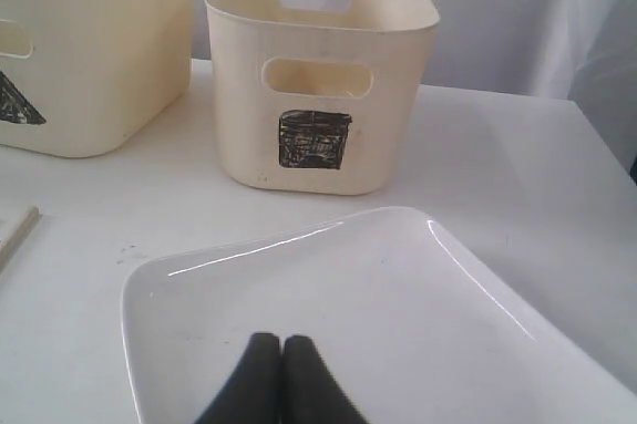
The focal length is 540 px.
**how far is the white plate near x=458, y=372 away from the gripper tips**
about 231mm

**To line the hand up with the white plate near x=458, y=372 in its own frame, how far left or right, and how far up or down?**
right by 105mm, down by 119mm

